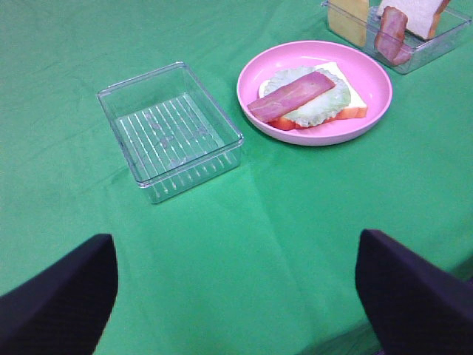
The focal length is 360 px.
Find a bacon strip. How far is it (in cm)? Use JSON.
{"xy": [284, 100], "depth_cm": 49.3}
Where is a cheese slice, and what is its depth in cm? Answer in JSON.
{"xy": [347, 14], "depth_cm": 58.9}
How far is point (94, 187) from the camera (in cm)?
45.9
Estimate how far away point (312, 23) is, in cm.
67.1
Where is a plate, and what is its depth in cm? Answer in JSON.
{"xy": [365, 74], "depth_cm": 53.8}
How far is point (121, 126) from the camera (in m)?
0.528
